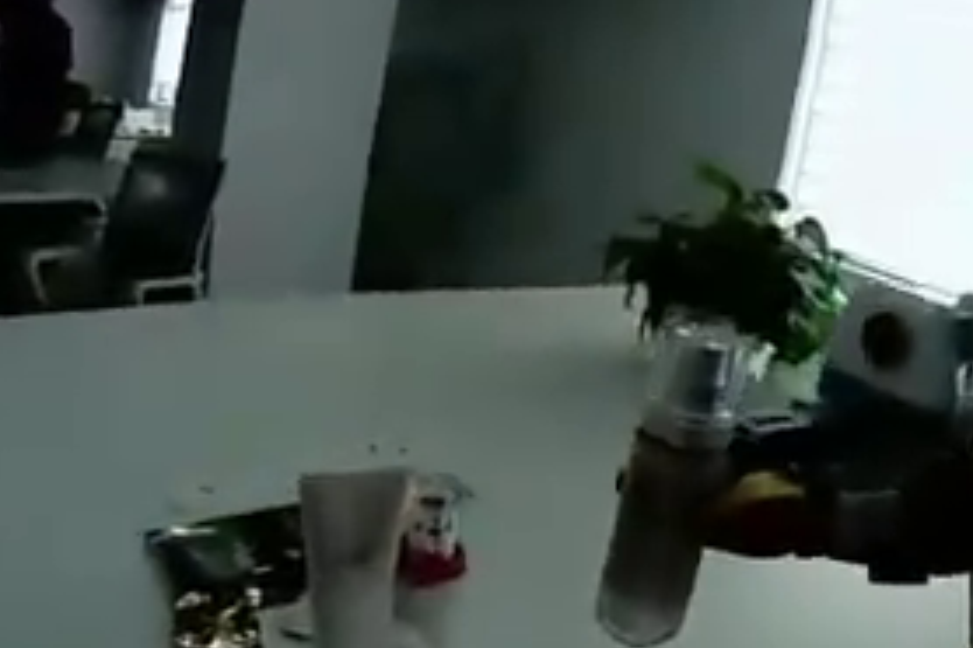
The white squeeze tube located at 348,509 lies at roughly 346 millimetres from the camera.
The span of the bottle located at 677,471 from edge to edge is 31 millimetres.
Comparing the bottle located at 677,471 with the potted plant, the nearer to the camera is the bottle.
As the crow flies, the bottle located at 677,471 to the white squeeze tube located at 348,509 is 174 millimetres.
